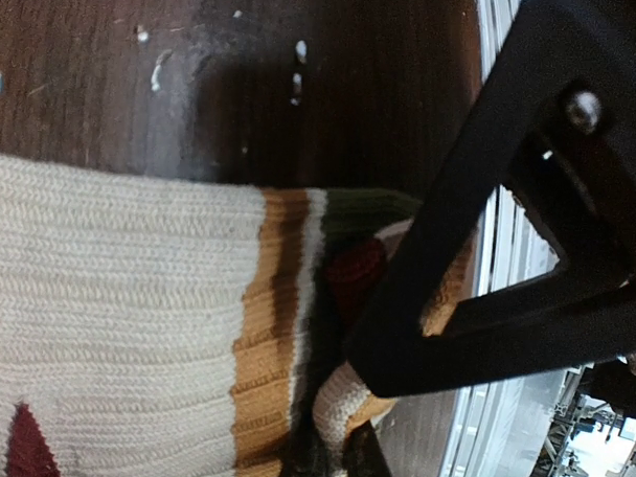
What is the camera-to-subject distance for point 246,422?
0.240 feet

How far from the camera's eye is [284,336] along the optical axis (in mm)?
79

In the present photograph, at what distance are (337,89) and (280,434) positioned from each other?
0.295 feet

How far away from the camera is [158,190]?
5.9 cm

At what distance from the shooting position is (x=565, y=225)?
3.34 inches

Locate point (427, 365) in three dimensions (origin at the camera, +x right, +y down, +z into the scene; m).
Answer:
(0.021, 0.025, 0.063)

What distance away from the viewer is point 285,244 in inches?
3.01

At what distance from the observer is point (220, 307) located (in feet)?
0.220

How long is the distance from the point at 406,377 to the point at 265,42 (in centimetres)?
7.8

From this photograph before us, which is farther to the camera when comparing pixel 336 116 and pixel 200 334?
pixel 336 116

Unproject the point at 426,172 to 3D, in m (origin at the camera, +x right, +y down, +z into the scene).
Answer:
(0.037, -0.023, 0.115)

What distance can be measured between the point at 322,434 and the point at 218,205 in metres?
0.060

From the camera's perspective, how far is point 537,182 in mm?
89

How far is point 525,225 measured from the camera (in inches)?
7.51

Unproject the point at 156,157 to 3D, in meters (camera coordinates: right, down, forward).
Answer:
(-0.030, -0.015, 0.060)

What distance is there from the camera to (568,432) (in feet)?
7.317

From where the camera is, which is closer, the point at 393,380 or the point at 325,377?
the point at 393,380

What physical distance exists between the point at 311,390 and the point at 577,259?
0.084 meters

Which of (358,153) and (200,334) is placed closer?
(200,334)

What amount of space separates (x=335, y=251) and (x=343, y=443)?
4.8 cm

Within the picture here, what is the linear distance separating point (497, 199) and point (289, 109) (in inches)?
5.02
